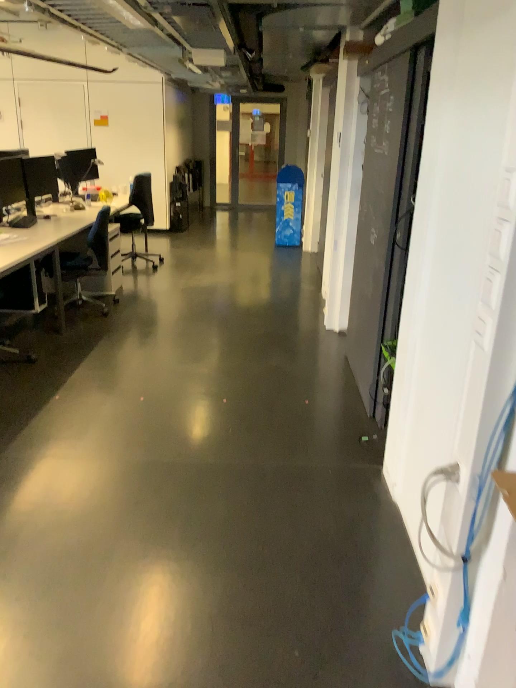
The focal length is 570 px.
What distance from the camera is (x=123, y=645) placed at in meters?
1.79

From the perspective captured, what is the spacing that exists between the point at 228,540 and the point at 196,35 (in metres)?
3.75

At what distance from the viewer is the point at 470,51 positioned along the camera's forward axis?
5.84ft

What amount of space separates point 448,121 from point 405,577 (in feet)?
5.39

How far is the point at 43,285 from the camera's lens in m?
4.50

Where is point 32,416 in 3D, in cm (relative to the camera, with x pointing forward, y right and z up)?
(320, -126, -45)

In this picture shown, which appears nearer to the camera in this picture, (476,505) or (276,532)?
(476,505)

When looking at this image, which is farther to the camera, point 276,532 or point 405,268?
point 405,268

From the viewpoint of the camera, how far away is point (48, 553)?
7.11 ft

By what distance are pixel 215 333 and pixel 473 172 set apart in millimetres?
3072

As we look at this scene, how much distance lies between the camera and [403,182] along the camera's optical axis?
106 inches

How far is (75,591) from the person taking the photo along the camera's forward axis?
1.99 m

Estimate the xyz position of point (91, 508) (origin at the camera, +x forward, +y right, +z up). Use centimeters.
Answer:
(244, -71, -73)

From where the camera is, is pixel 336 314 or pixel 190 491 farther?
pixel 336 314

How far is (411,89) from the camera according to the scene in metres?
2.50

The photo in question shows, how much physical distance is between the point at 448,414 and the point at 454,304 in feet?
1.20

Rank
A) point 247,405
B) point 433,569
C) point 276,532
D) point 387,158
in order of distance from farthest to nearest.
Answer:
point 247,405
point 387,158
point 276,532
point 433,569

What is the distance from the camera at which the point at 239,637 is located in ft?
6.01

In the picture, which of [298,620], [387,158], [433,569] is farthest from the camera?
[387,158]

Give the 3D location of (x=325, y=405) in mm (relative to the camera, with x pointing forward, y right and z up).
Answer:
(3455, 412, -419)

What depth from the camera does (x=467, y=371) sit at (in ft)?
5.20

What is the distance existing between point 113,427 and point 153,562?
3.62 ft

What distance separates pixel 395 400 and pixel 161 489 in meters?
1.13
